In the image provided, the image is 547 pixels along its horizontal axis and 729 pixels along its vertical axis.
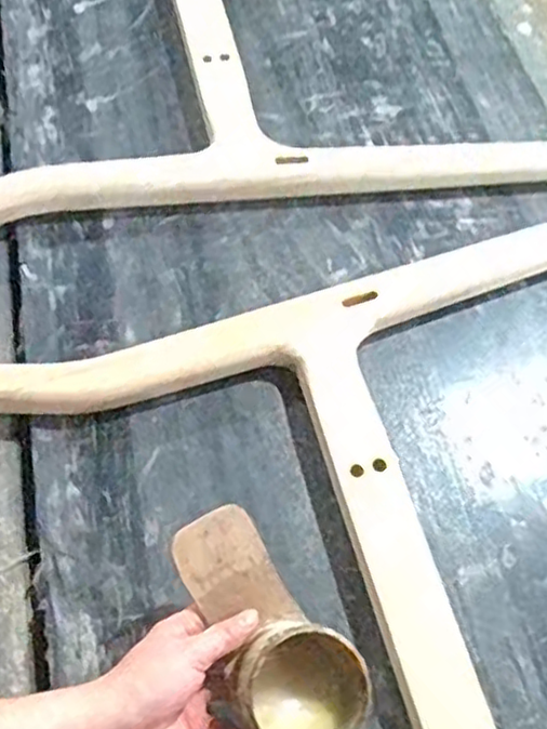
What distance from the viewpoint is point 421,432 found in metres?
0.640

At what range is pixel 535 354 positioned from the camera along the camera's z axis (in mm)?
693

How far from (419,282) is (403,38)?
14.73 inches

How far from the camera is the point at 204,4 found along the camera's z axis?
2.940 ft

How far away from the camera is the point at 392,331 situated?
683mm

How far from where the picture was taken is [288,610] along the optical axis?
1.652ft

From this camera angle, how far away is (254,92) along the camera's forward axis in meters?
0.841

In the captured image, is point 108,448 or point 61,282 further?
point 61,282

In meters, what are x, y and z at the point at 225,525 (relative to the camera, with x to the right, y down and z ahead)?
(-0.033, 0.112, 0.506)

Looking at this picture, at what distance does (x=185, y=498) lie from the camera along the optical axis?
23.88 inches

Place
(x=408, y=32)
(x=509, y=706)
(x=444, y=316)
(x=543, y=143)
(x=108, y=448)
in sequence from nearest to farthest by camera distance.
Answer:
(x=509, y=706) < (x=108, y=448) < (x=444, y=316) < (x=543, y=143) < (x=408, y=32)

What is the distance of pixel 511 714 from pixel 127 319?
0.462m

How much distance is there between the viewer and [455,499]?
61.5 cm

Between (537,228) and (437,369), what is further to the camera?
(537,228)

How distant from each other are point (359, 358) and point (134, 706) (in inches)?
13.99

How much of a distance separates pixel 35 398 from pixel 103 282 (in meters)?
0.145

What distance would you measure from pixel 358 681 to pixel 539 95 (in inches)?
27.06

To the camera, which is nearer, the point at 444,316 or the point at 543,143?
the point at 444,316

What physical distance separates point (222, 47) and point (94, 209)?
24.7cm

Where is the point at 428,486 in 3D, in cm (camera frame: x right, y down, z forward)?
(13.0, 10.3, 61.8)

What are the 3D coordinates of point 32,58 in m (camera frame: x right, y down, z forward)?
(-0.273, -0.344, 0.868)

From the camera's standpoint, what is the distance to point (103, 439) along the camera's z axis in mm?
626

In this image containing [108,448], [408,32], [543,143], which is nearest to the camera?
[108,448]
